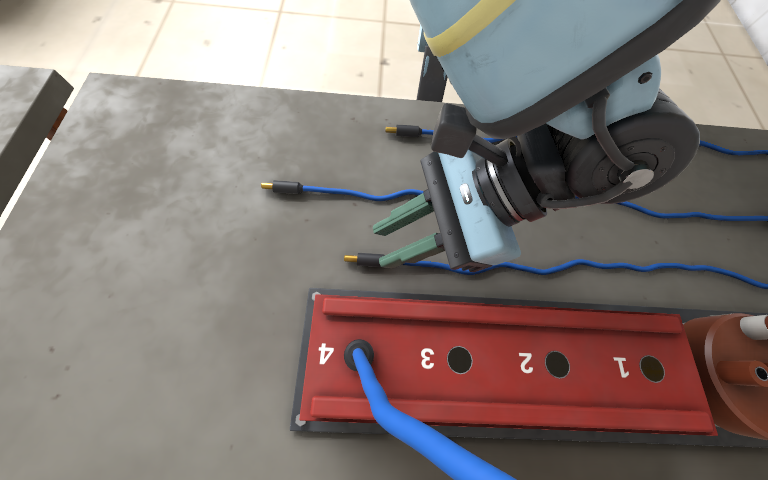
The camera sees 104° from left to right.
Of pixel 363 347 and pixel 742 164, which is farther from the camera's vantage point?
pixel 742 164

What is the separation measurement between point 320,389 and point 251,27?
2055mm

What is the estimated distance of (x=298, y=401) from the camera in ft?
1.00

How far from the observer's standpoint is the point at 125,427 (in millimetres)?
295

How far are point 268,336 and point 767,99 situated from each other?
286.6 cm

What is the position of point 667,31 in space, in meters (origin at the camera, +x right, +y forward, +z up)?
(0.110, 0.116, 0.081)

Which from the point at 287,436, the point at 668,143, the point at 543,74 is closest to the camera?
the point at 543,74

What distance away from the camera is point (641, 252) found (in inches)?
15.87

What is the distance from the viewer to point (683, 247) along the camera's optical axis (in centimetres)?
41.0

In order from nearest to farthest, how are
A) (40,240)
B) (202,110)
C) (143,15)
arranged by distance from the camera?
(40,240), (202,110), (143,15)

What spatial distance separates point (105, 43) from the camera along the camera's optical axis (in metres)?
1.55

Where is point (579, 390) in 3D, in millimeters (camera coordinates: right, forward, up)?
(154, 236, -119)

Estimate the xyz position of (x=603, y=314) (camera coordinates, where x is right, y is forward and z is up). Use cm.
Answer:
(18.5, 25.3, -6.3)

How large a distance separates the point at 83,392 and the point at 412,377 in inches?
13.28

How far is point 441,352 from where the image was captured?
24.0cm

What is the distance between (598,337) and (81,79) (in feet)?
7.27

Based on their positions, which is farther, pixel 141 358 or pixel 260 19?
pixel 260 19

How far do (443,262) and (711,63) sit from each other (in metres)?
2.62

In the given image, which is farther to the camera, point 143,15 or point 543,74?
point 143,15

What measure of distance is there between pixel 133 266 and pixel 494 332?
15.86 inches

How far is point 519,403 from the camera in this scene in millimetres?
230

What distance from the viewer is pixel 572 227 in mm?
410

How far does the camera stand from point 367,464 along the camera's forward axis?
29.6 cm
